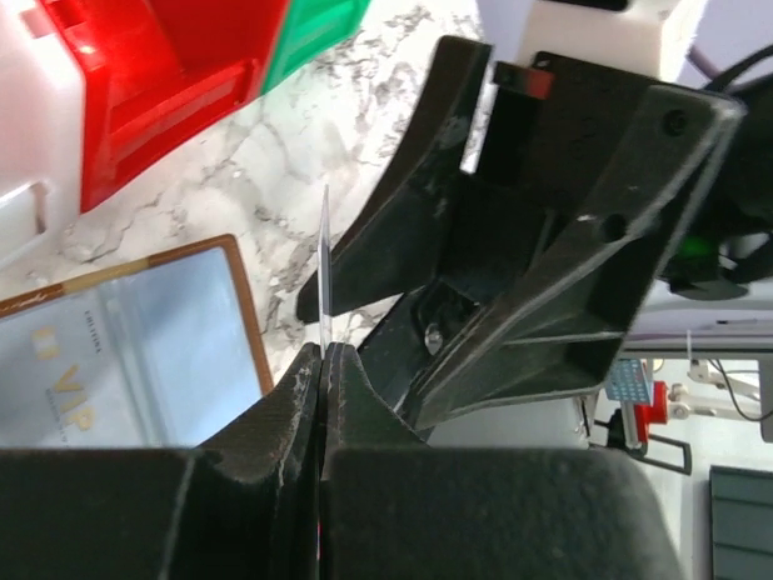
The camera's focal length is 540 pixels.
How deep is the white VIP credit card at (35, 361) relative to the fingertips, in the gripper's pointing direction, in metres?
About 0.026 metres along the axis.
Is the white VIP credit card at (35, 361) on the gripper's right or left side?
I'm going with left.
